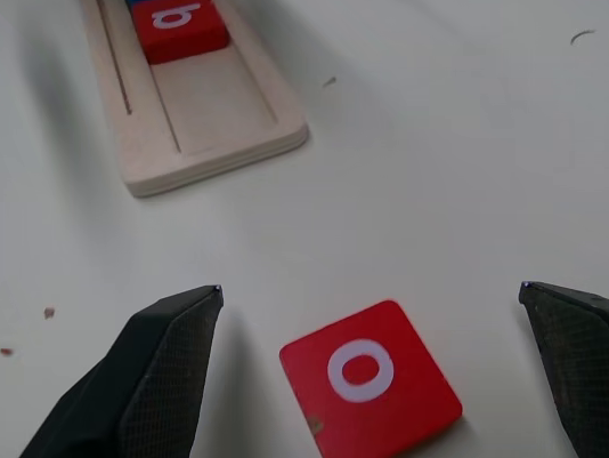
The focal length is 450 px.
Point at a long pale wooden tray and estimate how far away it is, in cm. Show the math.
Position in the image: (199, 117)
Edge pixels: (102, 92), (263, 51)
Apparent size = √((263 − 102)² + (92 − 51)²) = 166 px
True size ≈ 6.2 cm
Depth = focal length × true size / apparent size = 450 × 6.2 / 166 = 16.8 cm
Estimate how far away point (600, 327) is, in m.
0.07
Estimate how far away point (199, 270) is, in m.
0.13
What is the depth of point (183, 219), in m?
0.14
